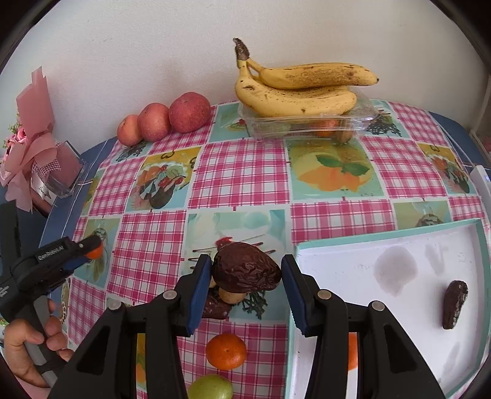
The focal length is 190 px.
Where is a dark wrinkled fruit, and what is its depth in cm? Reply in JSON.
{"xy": [242, 269], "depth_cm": 10.9}
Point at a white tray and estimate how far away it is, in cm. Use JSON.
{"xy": [364, 269], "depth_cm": 15.3}
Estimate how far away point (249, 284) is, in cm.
10.8
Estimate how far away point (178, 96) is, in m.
0.34
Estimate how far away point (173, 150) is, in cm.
30.0
